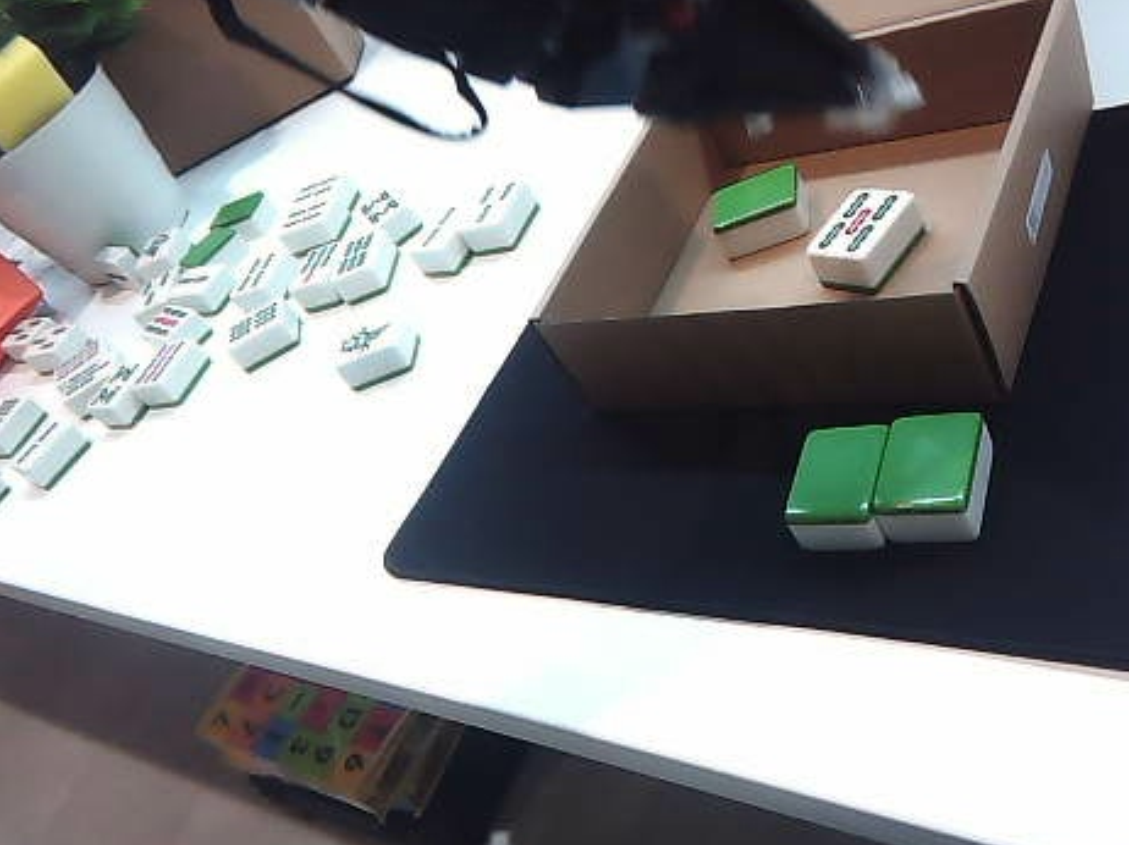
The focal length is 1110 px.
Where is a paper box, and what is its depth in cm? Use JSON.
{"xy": [656, 321], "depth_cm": 46.1}
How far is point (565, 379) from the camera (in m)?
0.562
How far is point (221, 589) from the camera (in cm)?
58.6
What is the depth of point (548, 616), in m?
0.462
